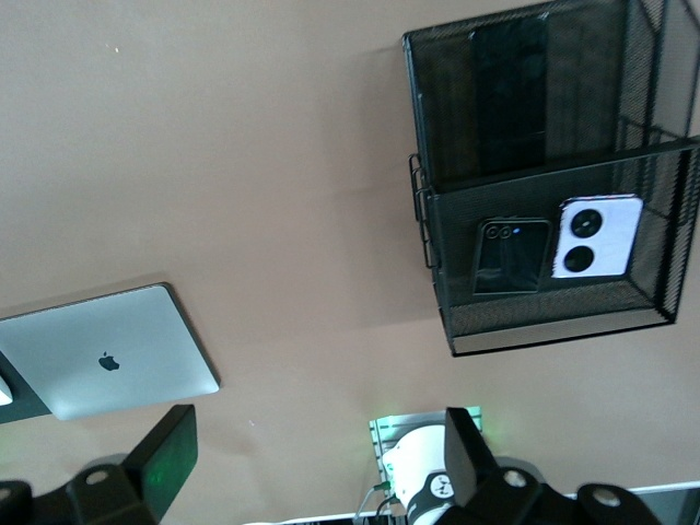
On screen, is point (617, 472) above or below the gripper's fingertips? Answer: Below
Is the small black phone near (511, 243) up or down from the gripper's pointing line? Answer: Up
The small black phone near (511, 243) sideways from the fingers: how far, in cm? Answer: Right by 17.3 cm
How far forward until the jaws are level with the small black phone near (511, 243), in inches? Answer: 10.5 in
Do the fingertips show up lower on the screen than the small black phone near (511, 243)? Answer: Yes
